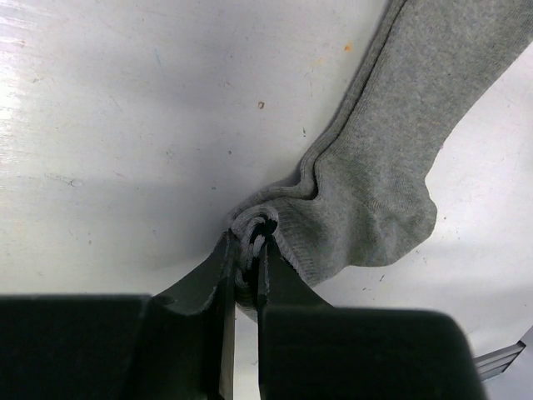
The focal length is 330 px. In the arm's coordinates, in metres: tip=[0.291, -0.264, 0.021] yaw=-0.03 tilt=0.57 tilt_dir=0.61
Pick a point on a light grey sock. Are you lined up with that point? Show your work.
Light grey sock: pixel (360, 208)
Spot straight below the gripper: (241, 226)
Gap right in the picture: about 0.064 m
Gap up in the picture: about -0.001 m
Picture right, in the arm's axes = (cos(yaw), sin(yaw)) = (cos(-0.03), sin(-0.03)) = (1.000, -0.030)
Picture up, in the arm's axes = (-sin(yaw), cos(yaw)) = (0.030, 1.000)
Move = gap right * picture right + gap up * picture up = 0.064 * (1.000, -0.030) + (-0.001) * (0.030, 1.000) = (0.064, -0.003) m
New position = tip + move = (0.291, -0.264) + (0.064, -0.003) = (0.355, -0.267) m
Length of the move = sqrt(0.064^2 + (-0.003)^2) = 0.064 m
Lined up (within 0.02 m)? 0.064 >= 0.02, so no
